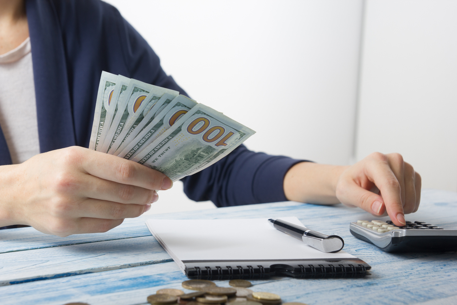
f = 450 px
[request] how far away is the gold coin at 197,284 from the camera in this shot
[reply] About 30.6 cm.
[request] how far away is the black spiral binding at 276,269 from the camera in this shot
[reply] About 33.1 cm.
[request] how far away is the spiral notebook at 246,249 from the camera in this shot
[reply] About 36.7 cm.
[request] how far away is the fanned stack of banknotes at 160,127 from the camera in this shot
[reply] About 35.5 cm.
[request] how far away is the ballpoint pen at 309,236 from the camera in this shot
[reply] About 37.5 cm.
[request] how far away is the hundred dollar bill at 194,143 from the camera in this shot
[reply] About 36.6 cm.
